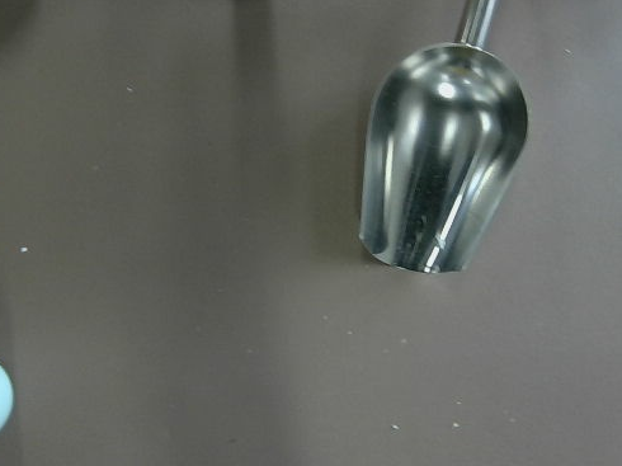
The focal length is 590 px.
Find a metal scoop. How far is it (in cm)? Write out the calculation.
Location: (447, 132)
Edge pixels: (403, 61), (526, 109)
Apparent size = sqrt((526 - 403)^2 + (109 - 61)^2) = 132 px
Real size: about 8.1 cm
Distance from the camera = focal length * real size / apparent size = 590 * 8.1 / 132 = 36.2 cm
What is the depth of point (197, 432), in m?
0.379
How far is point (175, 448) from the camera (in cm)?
37.8
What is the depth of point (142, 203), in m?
0.390
